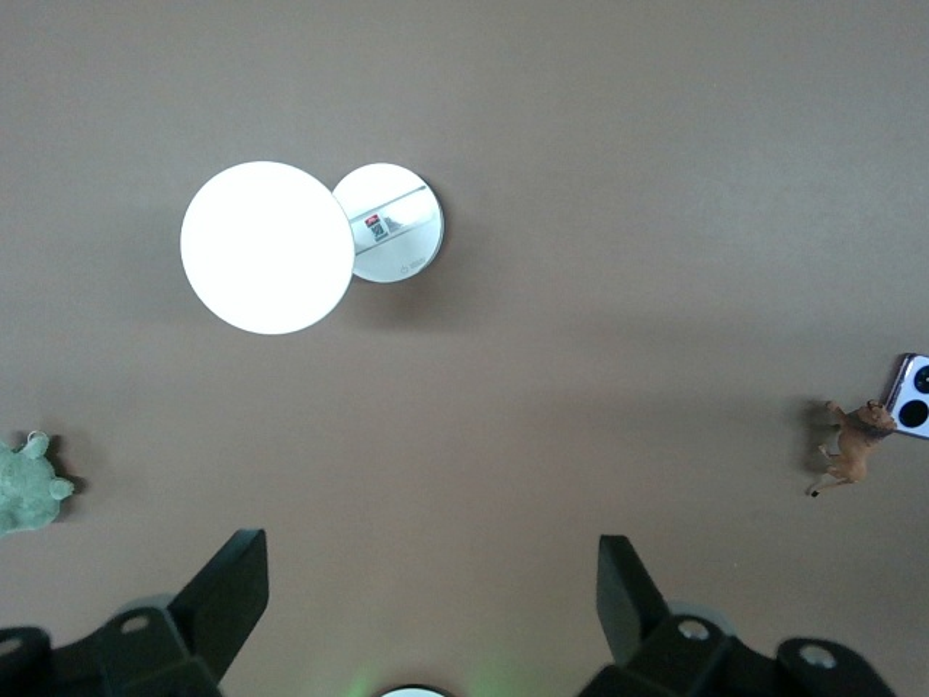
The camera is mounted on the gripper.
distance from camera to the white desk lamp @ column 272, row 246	0.386 meters
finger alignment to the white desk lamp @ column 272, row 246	left by 0.125 meters and up by 0.117 meters
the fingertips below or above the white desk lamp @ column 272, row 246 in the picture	below
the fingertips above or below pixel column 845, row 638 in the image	above
